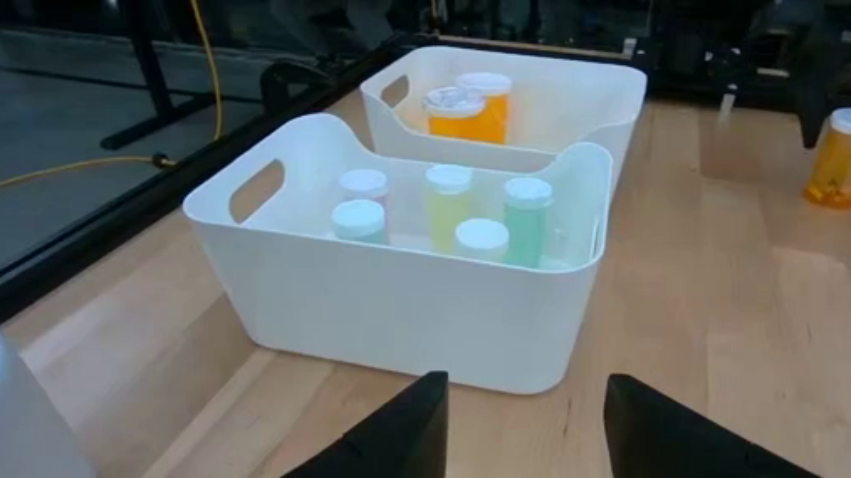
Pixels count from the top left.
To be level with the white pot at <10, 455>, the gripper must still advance 1.9 in.
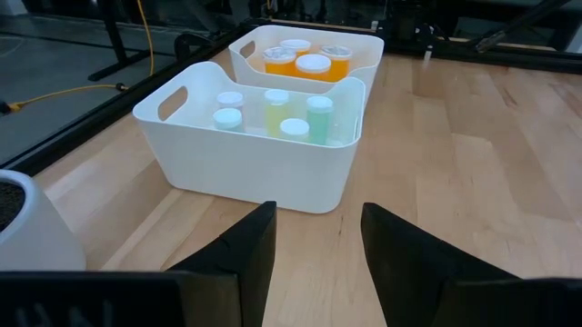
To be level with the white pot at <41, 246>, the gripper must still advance 1.9 in.
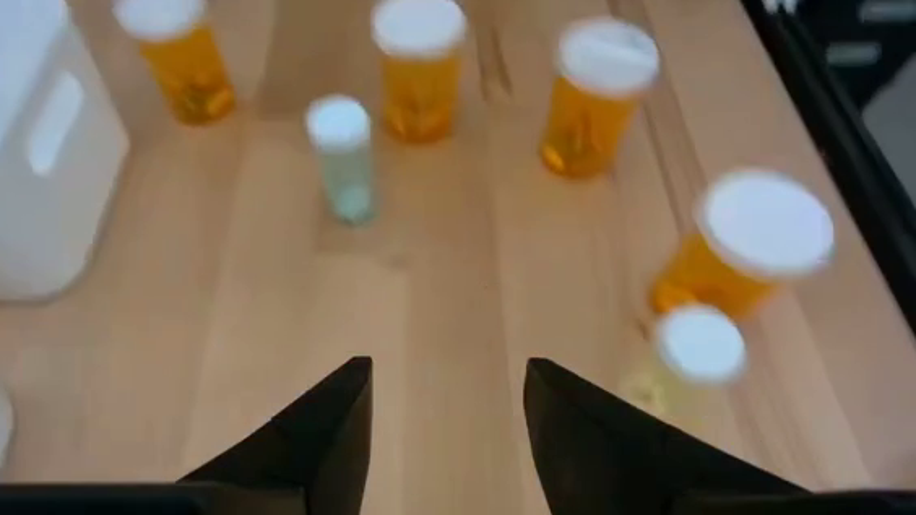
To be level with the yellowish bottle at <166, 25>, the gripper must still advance 7.9 in.
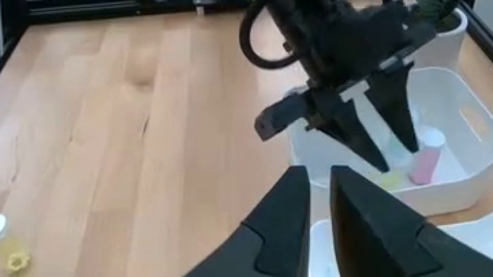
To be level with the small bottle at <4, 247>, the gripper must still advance 8.4 in.
